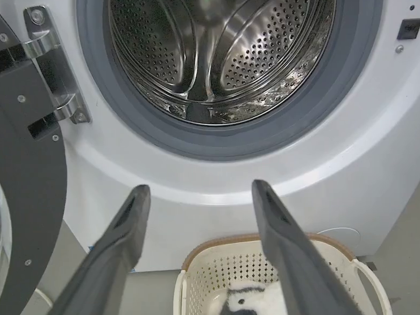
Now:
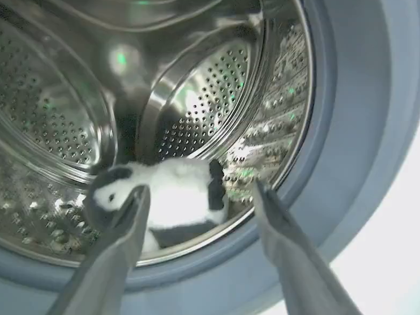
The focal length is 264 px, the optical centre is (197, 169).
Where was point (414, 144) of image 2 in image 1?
[382, 33]
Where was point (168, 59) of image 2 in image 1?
out of view
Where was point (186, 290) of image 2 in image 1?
[239, 134]
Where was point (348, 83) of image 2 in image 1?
out of view
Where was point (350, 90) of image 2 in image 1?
out of view
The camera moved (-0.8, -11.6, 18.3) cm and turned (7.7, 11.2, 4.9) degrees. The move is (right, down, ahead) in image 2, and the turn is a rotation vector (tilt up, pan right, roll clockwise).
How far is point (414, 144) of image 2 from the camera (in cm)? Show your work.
In image 1: (382, 33)
Lens distortion: too large to triangulate
Depth by eye ~ 17.9 cm
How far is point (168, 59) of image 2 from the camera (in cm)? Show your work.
In image 1: out of view, so can't triangulate
Depth by eye ~ 44.7 cm
